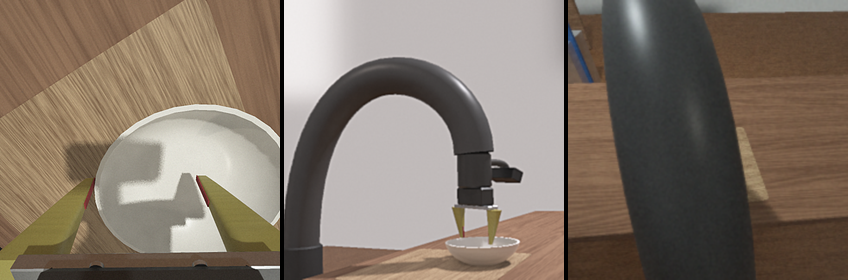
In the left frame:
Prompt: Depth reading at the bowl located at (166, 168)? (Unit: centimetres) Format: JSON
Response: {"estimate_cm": 15.6}

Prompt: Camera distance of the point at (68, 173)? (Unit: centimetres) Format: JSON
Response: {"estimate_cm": 16.6}

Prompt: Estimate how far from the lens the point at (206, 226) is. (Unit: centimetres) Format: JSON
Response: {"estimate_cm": 16.4}

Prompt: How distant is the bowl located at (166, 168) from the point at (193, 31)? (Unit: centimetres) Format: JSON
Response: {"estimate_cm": 9.8}

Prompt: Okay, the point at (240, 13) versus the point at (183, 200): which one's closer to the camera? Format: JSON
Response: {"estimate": "point at (240, 13)"}

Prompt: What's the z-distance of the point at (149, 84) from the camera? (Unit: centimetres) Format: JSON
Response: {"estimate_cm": 13.3}

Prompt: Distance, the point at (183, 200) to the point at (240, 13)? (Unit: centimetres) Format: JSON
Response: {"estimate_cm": 14.1}

